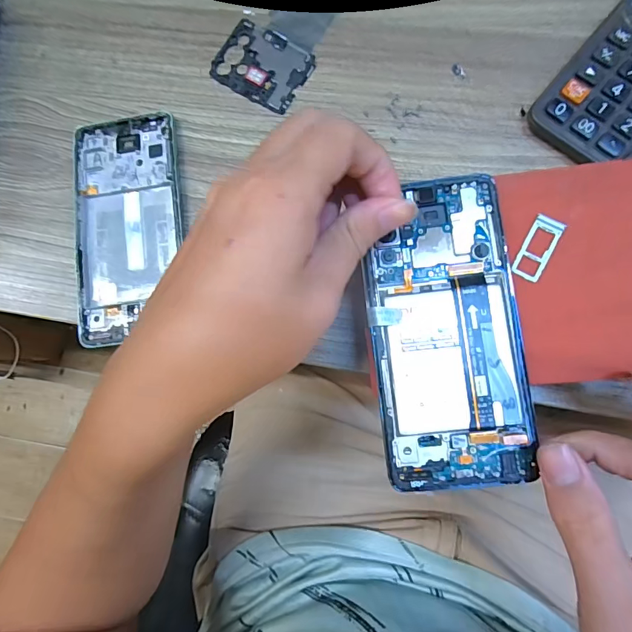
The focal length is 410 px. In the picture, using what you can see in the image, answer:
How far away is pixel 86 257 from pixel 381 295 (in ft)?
0.654

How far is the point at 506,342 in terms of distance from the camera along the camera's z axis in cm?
20.9

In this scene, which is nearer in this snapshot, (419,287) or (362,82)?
(419,287)

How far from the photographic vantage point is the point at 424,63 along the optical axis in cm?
28.9

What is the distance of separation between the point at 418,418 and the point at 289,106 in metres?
0.223

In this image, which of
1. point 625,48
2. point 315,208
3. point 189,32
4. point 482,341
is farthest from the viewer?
point 189,32

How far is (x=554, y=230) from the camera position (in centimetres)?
22.0

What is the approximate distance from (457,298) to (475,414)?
0.193ft

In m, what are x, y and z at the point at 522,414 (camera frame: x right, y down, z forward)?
(0.102, 0.048, 0.204)

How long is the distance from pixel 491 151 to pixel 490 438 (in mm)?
184

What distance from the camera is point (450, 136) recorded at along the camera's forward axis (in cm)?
27.8

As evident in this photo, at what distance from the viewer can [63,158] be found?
29.5cm

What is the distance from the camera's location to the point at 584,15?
28.0 centimetres

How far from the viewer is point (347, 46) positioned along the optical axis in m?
0.292

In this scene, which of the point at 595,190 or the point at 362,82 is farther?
the point at 362,82

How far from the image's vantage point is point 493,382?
0.207m

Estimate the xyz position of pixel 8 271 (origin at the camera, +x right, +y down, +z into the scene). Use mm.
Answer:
(-215, -31, 290)

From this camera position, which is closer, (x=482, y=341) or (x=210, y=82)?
(x=482, y=341)

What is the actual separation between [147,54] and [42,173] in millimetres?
116

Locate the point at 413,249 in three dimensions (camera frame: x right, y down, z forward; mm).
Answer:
(52, -36, 220)

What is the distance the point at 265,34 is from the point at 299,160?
19.7cm

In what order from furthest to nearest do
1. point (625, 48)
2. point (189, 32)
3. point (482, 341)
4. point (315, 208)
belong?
point (189, 32), point (625, 48), point (482, 341), point (315, 208)

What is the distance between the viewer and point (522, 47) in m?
0.281
